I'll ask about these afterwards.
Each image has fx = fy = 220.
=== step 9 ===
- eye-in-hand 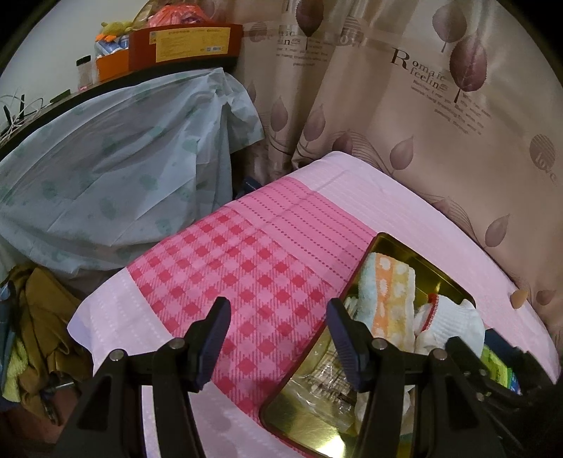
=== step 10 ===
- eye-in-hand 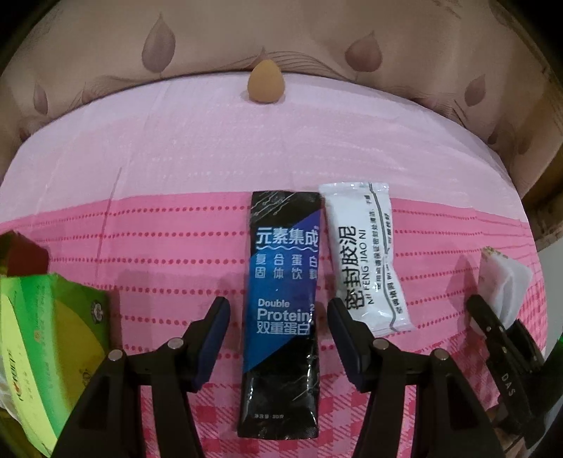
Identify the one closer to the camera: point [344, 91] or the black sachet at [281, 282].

The black sachet at [281, 282].

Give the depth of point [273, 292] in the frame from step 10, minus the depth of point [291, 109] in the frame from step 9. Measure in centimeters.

-31.8 cm.

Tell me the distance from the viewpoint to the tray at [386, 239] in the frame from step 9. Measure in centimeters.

23.6 cm.

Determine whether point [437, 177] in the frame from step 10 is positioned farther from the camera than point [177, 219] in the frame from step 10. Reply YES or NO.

YES.

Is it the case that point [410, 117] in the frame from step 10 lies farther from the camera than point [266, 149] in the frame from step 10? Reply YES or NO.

YES.

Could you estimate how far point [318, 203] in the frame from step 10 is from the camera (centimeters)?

14.8 cm.

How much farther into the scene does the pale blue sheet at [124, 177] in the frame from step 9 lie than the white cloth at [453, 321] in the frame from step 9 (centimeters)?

33.4 cm.

